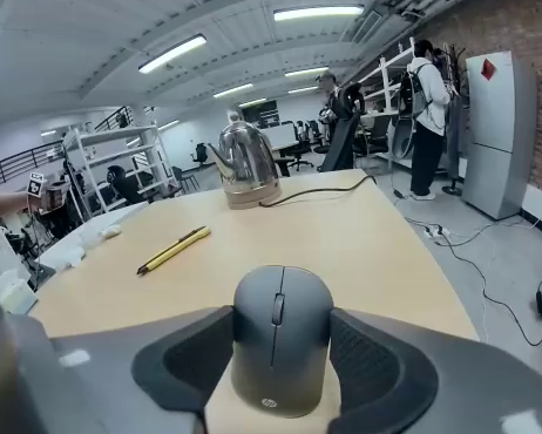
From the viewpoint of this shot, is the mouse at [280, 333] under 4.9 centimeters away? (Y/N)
N

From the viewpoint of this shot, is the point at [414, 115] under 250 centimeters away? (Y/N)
Y

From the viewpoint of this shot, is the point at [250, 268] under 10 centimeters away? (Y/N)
N

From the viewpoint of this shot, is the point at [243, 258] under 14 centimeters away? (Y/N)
N

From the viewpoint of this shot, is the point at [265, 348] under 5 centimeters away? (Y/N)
N

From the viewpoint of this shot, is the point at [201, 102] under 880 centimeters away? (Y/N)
Y

